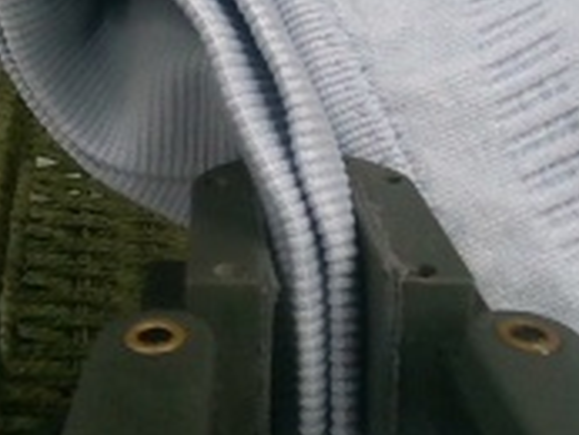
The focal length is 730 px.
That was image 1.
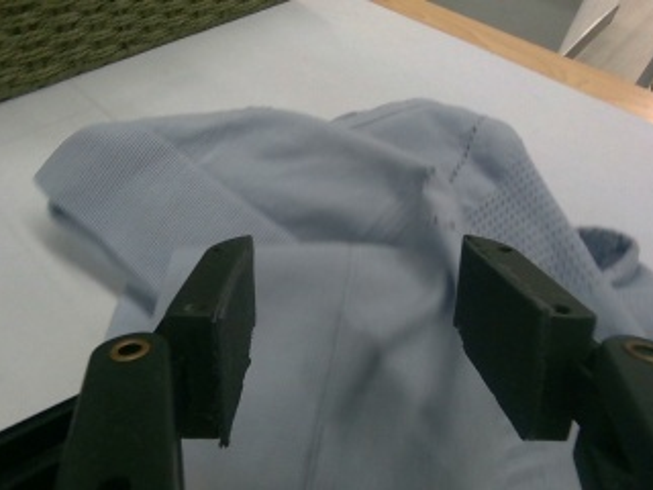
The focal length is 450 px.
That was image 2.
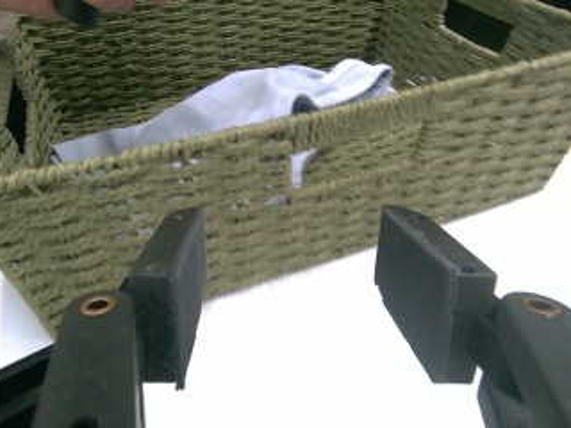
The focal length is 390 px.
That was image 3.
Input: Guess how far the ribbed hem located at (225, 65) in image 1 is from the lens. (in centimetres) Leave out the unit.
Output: 9.0
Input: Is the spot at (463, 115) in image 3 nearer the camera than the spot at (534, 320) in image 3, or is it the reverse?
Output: spot at (534, 320) in image 3
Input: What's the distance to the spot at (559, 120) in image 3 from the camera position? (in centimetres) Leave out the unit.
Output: 26.8
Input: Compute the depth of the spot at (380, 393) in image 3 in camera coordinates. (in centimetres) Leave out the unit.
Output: 21.2
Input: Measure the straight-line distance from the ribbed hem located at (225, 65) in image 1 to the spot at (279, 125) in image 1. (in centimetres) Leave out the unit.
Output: 1.0
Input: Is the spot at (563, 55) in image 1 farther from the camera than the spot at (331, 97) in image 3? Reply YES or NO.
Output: NO
